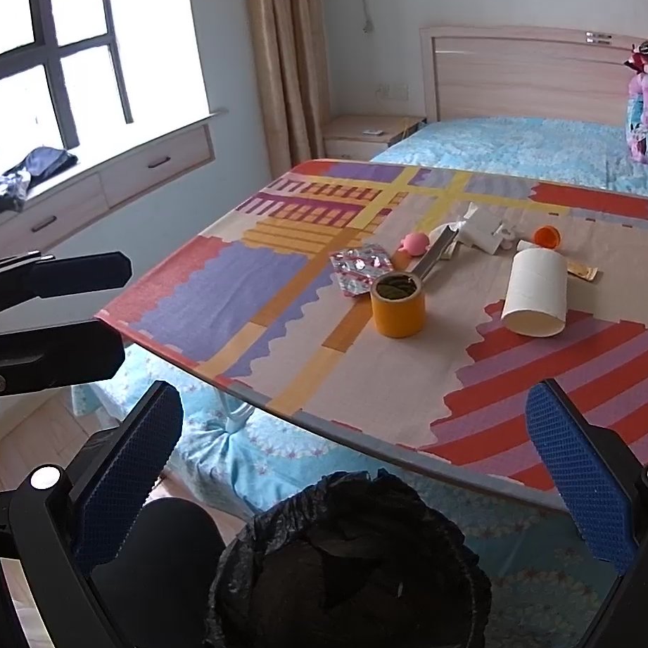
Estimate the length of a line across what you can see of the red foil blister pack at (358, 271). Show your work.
True size ≈ 6.4 cm
Edges: (333, 277), (392, 264)
Size in the image = √((392 − 333)² + (277 − 264)²) = 60 px
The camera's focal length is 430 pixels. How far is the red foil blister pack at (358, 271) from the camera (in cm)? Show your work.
Distance from the camera = focal length × true size / size in the image = 430 × 6.4 / 60 = 45.9 cm
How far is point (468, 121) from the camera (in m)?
2.009
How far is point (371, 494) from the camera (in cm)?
35.3
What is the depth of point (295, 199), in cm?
65.3
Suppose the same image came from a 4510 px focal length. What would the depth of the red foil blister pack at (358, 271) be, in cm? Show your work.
Distance from the camera = focal length × true size / size in the image = 4510 × 6.4 / 60 = 481.1 cm
